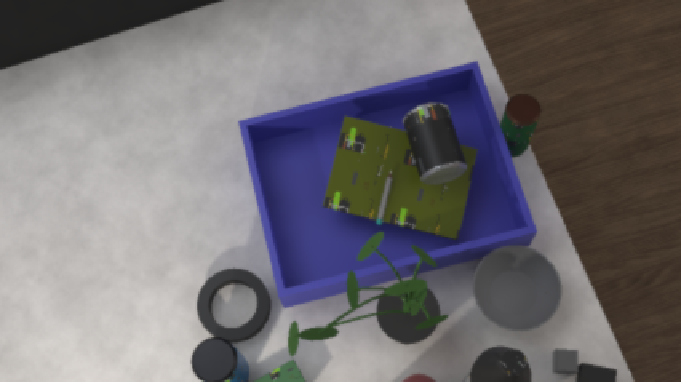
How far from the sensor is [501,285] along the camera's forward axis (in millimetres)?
1344

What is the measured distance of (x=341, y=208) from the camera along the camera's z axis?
1.344 meters

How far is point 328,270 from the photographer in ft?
4.487

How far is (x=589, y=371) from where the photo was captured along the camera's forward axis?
1267mm

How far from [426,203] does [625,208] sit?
43.35 inches

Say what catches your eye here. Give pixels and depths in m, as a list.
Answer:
- can (434, 144): 1.305 m

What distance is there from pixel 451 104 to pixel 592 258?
0.955m

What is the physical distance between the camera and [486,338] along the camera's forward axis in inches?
52.04

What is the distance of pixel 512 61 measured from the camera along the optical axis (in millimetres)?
2432

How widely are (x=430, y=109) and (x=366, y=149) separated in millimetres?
120

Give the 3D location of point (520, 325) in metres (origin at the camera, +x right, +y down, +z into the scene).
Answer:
(0.271, 0.203, 1.305)

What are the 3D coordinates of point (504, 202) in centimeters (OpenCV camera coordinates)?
(26.4, 1.8, 139.1)

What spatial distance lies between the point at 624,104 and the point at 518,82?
0.290m

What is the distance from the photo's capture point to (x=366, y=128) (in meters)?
1.368

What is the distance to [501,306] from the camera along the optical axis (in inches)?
52.49
